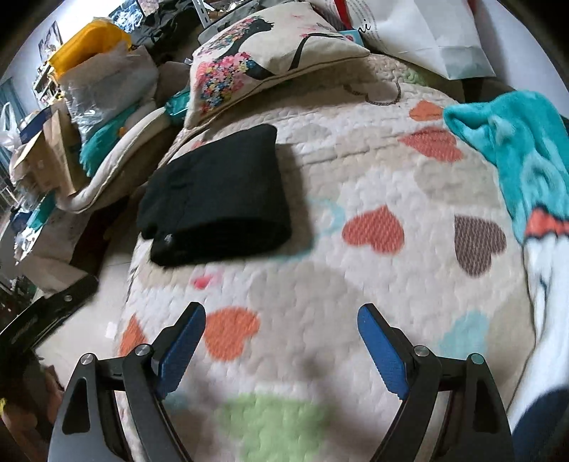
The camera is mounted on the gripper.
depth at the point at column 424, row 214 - 196 millimetres
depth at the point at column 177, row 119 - 442 millimetres
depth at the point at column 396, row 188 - 223 millimetres
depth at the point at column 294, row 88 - 367 millimetres
